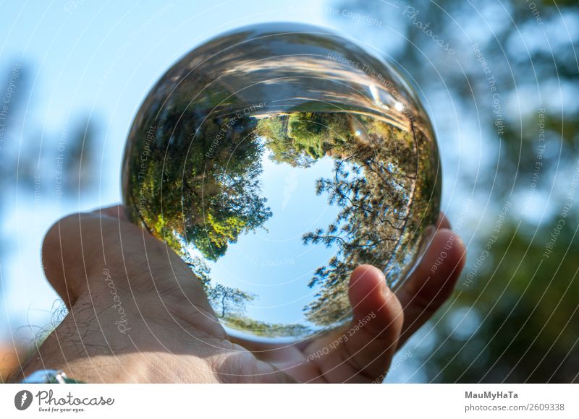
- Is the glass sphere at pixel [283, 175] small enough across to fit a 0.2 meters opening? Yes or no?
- Yes.
